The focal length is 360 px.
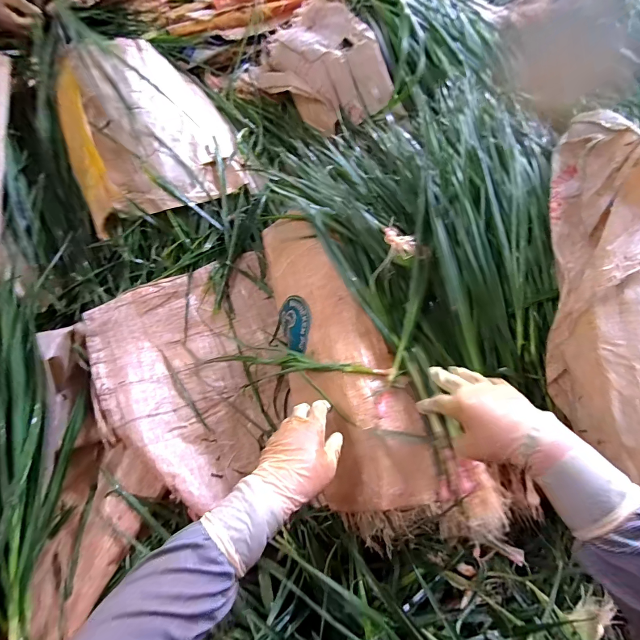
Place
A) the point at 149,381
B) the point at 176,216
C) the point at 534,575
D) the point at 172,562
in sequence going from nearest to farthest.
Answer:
the point at 172,562 < the point at 534,575 < the point at 149,381 < the point at 176,216

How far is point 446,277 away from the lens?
0.471m

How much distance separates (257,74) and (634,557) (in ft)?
3.968

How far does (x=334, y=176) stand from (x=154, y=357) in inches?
18.82

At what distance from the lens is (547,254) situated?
0.476m

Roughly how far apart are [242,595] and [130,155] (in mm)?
797

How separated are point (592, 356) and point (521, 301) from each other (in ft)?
0.336

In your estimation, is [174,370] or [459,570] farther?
[174,370]

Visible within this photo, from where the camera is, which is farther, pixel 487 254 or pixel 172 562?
pixel 487 254

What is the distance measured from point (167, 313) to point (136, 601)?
20.32 inches

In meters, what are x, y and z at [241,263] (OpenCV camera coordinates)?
(-0.166, -0.119, 0.759)

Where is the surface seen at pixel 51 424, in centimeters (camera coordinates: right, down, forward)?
(-42.8, 16.6, 57.0)

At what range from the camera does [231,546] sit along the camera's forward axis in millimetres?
294

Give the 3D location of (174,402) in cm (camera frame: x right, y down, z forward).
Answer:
(-25.0, 14.1, 61.5)

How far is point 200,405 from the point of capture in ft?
2.044

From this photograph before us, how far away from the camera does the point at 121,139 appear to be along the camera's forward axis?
707 mm

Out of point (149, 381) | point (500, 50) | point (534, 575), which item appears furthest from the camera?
point (500, 50)

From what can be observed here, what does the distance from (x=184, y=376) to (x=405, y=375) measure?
39.2 cm

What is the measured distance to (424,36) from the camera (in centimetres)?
69.2

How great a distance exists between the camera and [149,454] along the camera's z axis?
547mm

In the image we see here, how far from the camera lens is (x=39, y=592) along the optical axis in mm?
509

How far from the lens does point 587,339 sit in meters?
0.408

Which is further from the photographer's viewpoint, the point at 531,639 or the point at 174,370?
the point at 174,370
